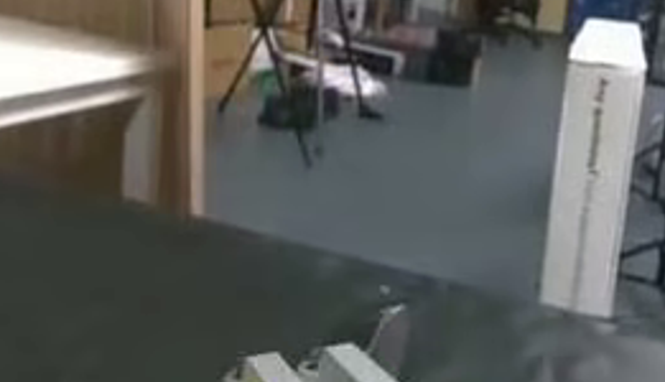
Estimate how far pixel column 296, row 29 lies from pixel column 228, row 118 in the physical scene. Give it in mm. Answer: 942 millimetres.
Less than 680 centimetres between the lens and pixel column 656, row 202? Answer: Yes.
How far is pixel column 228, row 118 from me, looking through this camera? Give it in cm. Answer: 401.9 centimetres.
